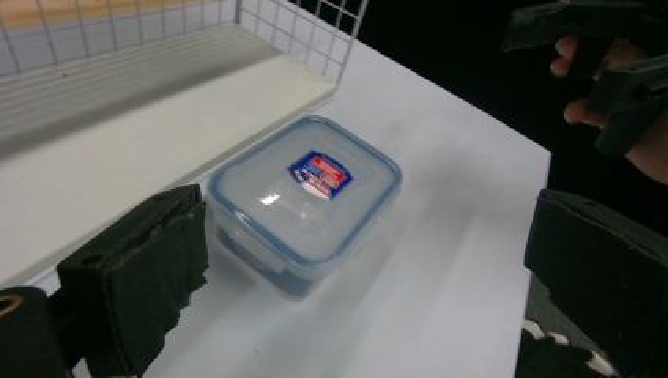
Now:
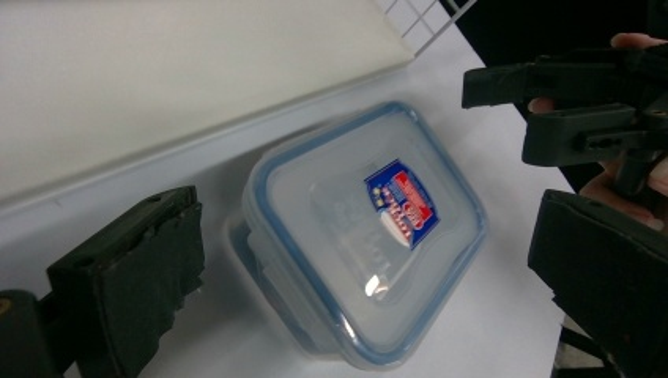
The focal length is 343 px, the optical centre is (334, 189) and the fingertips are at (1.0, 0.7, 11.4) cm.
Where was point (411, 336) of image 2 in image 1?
[341, 248]
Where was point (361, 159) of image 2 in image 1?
[283, 157]
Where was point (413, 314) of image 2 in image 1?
[340, 237]
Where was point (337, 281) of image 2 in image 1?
[276, 227]
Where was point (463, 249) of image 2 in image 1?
[380, 193]
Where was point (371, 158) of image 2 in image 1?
[291, 154]
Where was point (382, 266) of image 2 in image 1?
[308, 214]
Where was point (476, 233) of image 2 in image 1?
[391, 180]
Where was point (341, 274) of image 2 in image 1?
[277, 222]
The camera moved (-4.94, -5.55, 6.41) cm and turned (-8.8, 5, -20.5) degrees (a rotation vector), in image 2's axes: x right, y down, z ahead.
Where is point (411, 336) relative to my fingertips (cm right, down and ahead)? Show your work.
In image 1: (341, 248)
Lens distortion: small
Corrected for the turn = (341, 248) rotated by (8.8, -5, 20.5) degrees = (300, 189)
Parallax in y = 189 − 336 = -147 px
Pixels from centre = 189 − 189 = 0 px
Depth = (focal length × move down − pixels from centre × move ahead) ÷ parallax = (343 × (-5.55) − 0 × 6.41) ÷ (-147) = (-1903.65 − 0) ÷ (-147) = -1903.65 ÷ (-147) = 13.0 cm
Right of the camera = (x − centre x) × depth ÷ focal length = (411 − 334) × 13.0 ÷ 343 = 2.9 cm
Down from the camera = (y − centre y) × depth ÷ focal length = (336 − 189) × 13.0 ÷ 343 = 5.6 cm
Offset = (right, down, depth) − fingertips = (2.9, 5.6, 13.0) − (1.0, 0.7, 11.4) = (1.9, 4.9, 1.6) cm
Between the fingers? no
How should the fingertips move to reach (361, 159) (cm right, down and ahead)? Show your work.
In image 1: (283, 157)
Lens distortion: small
Corrected for the turn = (283, 157) rotated by (8.8, -5, 20.5) degrees = (275, 81)
Parallax in x = 275 − 361 = -86 px
Pixels from centre = 275 − 334 = -59 px
Depth = (focal length × move right − pixels from centre × move ahead) ÷ parallax = (343 × (-4.94) − (-59) × 6.41) ÷ (-86) = (-1694.42 − (-378.19)) ÷ (-86) = -1316.23 ÷ (-86) = 15.3 cm
Right of the camera = (x − centre x) × depth ÷ focal length = (361 − 334) × 15.3 ÷ 343 = 1.2 cm
Down from the camera = (y − centre y) × depth ÷ focal length = (159 − 189) × 15.3 ÷ 343 = -1.3 cm
Offset = (right, down, depth) − fingertips = (1.2, -1.3, 15.3) − (1.0, 0.7, 11.4) = (0.2, -2.0, 3.9) cm
Between the fingers? no
